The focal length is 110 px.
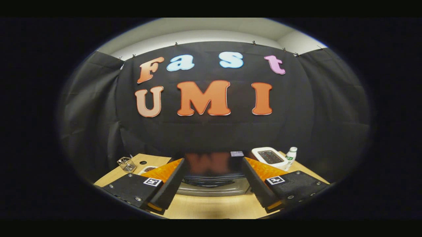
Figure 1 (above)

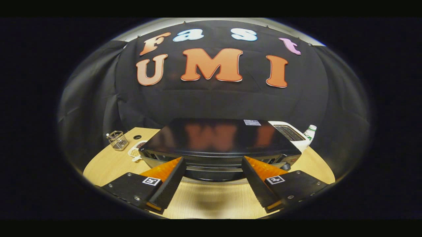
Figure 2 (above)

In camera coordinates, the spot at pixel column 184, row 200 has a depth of 9.0 inches.
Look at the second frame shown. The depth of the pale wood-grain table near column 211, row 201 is 9.3 inches.
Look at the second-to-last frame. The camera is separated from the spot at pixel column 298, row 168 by 19.5 inches.
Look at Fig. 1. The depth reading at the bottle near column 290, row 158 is 16.9 inches.
